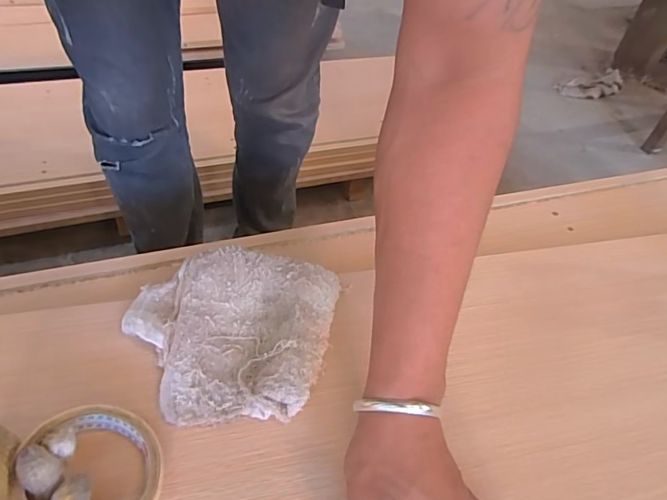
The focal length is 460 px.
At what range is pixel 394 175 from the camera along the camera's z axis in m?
0.324

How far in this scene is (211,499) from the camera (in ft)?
1.094

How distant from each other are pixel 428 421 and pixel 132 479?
0.219 m

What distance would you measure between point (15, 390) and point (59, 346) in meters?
0.052

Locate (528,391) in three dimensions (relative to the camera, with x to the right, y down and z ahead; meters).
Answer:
(0.178, 0.129, 0.427)

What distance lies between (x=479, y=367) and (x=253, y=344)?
8.29 inches

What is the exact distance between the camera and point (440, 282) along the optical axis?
1.016ft

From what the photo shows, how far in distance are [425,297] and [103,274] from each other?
35.7 centimetres

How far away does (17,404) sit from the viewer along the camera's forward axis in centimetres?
35.4

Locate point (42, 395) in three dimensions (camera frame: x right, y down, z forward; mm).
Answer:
(-235, 118, 365)

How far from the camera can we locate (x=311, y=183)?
1069 millimetres

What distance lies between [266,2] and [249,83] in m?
0.119

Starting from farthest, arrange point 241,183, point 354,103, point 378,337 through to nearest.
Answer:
point 354,103, point 241,183, point 378,337

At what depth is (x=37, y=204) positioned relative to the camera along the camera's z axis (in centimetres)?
85.1

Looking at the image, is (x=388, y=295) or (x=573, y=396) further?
(x=573, y=396)

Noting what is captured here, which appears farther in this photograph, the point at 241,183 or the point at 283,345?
the point at 241,183

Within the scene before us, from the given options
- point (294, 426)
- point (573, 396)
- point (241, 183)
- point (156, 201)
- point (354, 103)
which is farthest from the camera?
point (354, 103)

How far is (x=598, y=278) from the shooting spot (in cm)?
55.0

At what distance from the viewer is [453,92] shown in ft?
0.999

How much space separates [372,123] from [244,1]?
611 mm

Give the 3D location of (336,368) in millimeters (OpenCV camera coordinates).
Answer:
(2, 108, 418)

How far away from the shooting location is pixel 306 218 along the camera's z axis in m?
1.128
